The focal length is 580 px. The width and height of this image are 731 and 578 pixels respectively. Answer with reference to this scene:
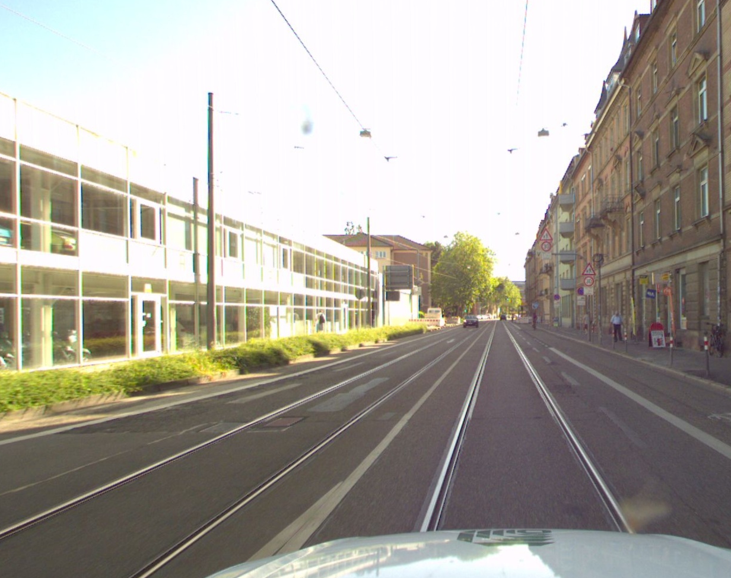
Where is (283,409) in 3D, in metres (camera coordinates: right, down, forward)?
(-1.21, 1.93, 9.81)

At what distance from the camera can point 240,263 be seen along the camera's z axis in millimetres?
29762

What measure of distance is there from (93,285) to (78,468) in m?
16.2

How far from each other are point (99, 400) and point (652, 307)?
23.5 m

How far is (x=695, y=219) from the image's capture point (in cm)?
1987

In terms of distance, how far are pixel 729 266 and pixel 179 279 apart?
20031 millimetres

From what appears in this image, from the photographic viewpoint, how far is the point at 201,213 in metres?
26.5

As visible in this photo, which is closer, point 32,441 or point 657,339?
point 32,441

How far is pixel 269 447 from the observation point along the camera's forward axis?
7042 mm

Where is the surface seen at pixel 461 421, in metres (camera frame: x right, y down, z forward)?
(1.44, 1.91, 8.27)

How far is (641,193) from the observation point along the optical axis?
90.1 feet

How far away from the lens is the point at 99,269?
65.9ft

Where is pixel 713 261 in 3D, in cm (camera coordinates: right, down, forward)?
(1206, -99, 1792)

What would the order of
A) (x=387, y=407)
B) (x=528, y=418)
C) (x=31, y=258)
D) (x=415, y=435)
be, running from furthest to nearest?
1. (x=31, y=258)
2. (x=387, y=407)
3. (x=528, y=418)
4. (x=415, y=435)

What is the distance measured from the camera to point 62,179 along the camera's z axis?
20158 millimetres

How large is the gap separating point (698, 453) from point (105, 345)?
80.0ft

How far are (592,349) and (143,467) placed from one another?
70.7 feet

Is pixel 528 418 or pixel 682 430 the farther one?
pixel 528 418

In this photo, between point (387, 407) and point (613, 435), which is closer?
point (613, 435)

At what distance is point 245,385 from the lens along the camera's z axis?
13878 millimetres

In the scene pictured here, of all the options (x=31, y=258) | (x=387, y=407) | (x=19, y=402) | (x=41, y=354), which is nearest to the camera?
(x=387, y=407)

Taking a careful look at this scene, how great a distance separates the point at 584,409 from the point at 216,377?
34.0 feet

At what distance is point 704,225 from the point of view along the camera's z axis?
1897 centimetres
